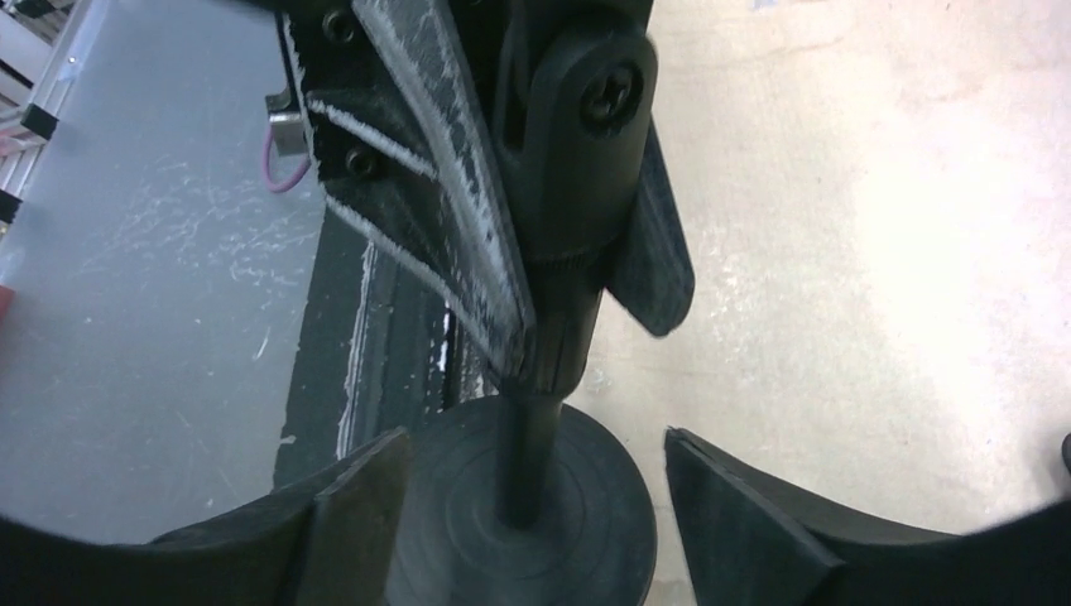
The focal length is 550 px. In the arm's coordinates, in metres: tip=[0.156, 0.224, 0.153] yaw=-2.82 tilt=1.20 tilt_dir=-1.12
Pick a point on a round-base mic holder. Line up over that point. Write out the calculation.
Round-base mic holder: at (577, 561)
Spot straight below the gripper: (536, 444)
Gap right in the image ≈ -0.005 m (as if seen from straight overhead; perspective puts the point's pixel right of the landing spot)
Gap up in the image ≈ -0.028 m
Image right, in the arm's axes = (cos(yaw), sin(yaw)) = (cos(-2.82), sin(-2.82)) = (-0.949, -0.316)
Image up, in the arm's axes = (-sin(yaw), cos(yaw)) = (0.316, -0.949)
Move = gap right * image right + gap up * image up = -0.005 * (-0.949, -0.316) + (-0.028) * (0.316, -0.949) = (-0.004, 0.028) m
New position = tip + move = (0.156, 0.224) + (-0.004, 0.028) = (0.152, 0.252) m
Distance to move = sqrt((-0.004)^2 + 0.028^2) = 0.028 m
Lined up already (within 0.02 m)? 0.028 >= 0.02, so no
